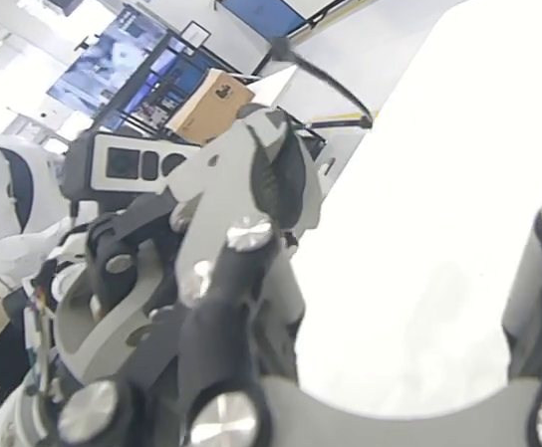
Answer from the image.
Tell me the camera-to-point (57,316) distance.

8.8 inches

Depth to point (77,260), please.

10.4 inches

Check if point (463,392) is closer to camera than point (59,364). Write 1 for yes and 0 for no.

0

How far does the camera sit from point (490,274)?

12.6 inches

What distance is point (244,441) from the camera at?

2.7 inches

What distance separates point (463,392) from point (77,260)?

9.3 inches

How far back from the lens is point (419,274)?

15.6 inches

